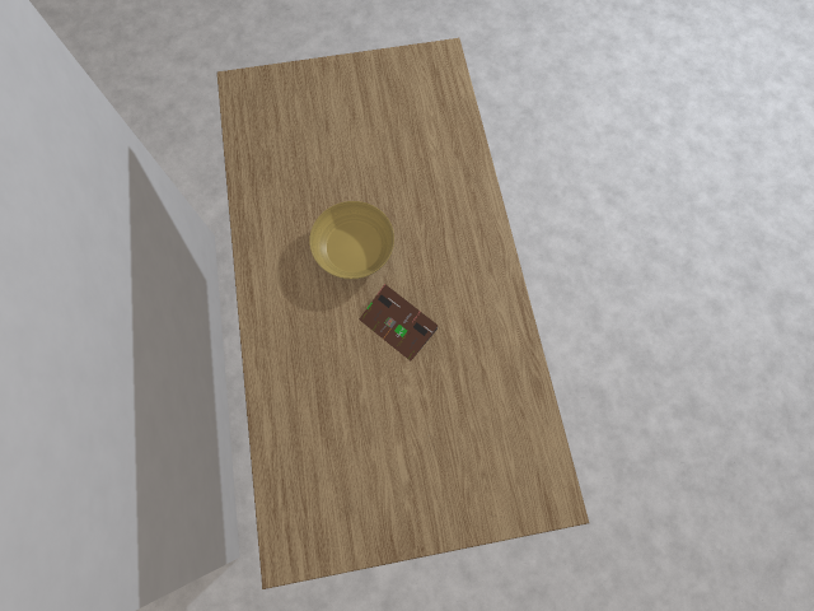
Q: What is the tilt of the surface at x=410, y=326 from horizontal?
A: around 22 deg
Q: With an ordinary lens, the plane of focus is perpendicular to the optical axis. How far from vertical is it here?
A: around 72 deg
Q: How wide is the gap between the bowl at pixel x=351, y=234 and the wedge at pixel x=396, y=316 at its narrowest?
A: around 28 millimetres
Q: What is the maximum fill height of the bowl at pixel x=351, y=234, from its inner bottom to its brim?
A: around 37 millimetres
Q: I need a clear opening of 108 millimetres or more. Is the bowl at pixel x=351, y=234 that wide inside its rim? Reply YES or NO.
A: YES
